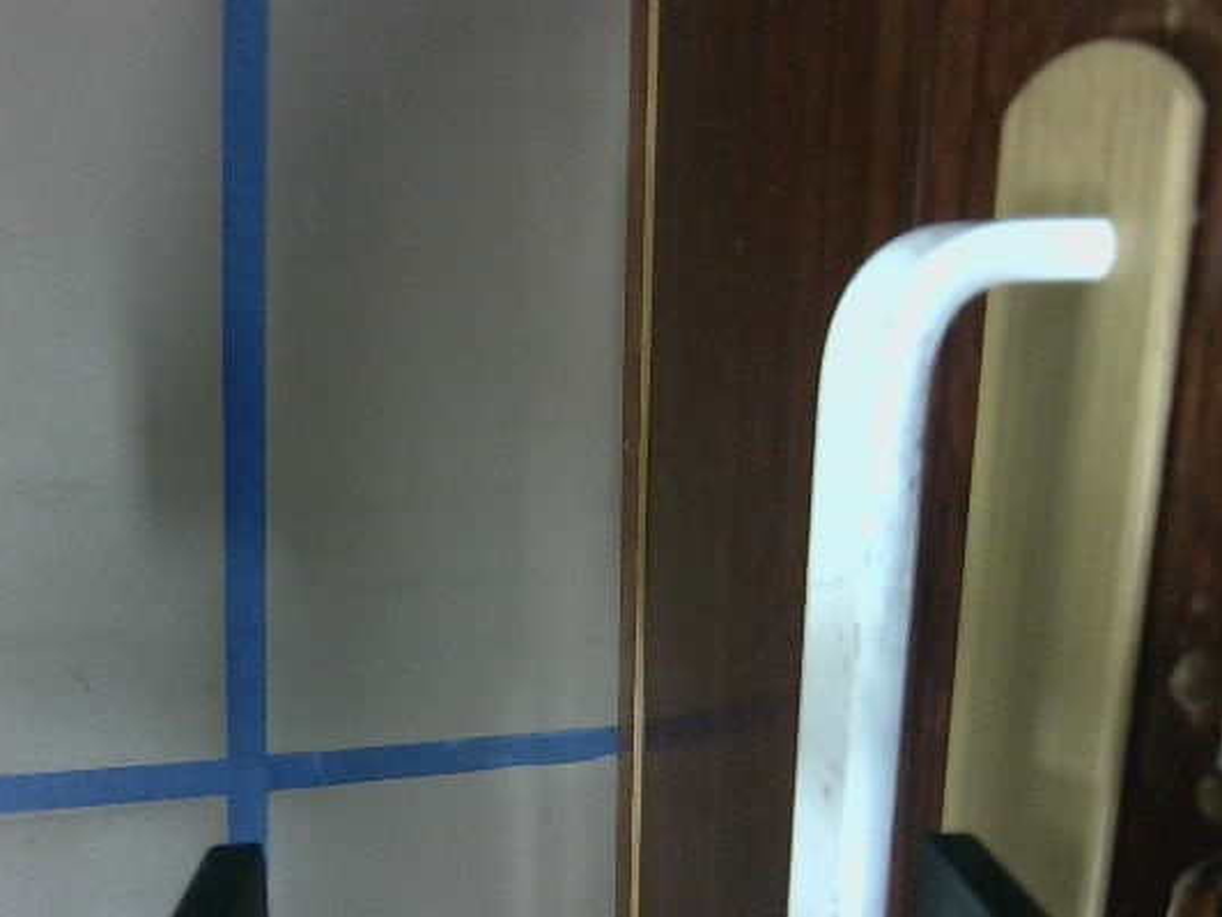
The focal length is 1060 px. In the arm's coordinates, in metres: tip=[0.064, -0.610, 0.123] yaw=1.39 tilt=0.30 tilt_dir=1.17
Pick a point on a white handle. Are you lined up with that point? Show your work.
White handle: at (903, 297)
Where the gripper would land: (411, 620)
Error right in the picture ≈ 0.030 m
Error up in the picture ≈ 0.083 m
Picture right, in the arm's axes = (cos(yaw), sin(yaw)) = (cos(1.39), sin(1.39)) = (0.180, 0.984)
Picture up, in the arm's axes = (-sin(yaw), cos(yaw)) = (-0.984, 0.180)
Move = error right * picture right + error up * picture up = 0.030 * (0.180, 0.984) + 0.083 * (-0.984, 0.180) = (-0.076, 0.044) m
Target = tip + move = (0.064, -0.610) + (-0.076, 0.044) = (-0.012, -0.566) m
Length of the move = sqrt((-0.076)^2 + 0.044^2) = 0.088 m
Lined up (within 0.02 m)? 0.088 >= 0.02, so no
